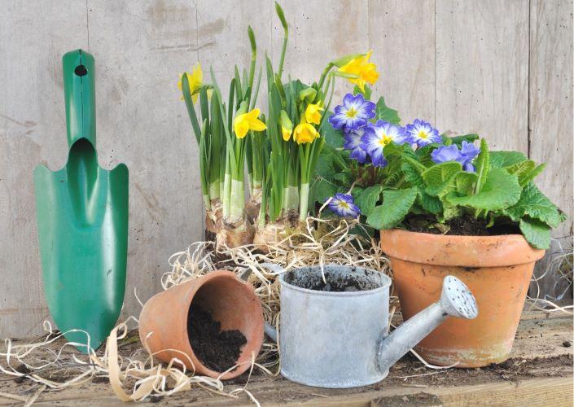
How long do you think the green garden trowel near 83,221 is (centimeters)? A ruler laid along the green garden trowel near 83,221 would read about 29.0 cm.
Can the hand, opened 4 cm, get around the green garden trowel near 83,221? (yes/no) no
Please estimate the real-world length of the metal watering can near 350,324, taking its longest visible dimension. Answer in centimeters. At full length, the metal watering can near 350,324 measures close to 17.5 cm.
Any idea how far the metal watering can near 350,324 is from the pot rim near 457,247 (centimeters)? The distance of the metal watering can near 350,324 from the pot rim near 457,247 is about 11.3 cm.
